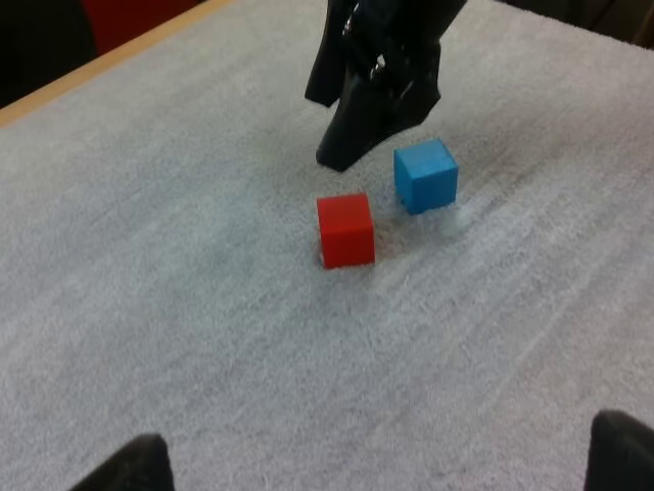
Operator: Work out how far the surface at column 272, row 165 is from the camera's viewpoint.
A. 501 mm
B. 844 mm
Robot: A. 501 mm
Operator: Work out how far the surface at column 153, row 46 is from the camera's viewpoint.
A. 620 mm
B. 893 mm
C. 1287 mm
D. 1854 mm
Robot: A. 620 mm
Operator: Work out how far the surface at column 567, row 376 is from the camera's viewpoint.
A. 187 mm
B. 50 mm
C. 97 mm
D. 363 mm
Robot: D. 363 mm
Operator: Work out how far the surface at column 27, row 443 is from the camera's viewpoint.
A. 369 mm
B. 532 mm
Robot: A. 369 mm
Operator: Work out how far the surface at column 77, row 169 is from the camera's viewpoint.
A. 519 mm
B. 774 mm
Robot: A. 519 mm
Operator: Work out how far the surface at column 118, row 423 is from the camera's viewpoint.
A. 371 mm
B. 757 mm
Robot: A. 371 mm
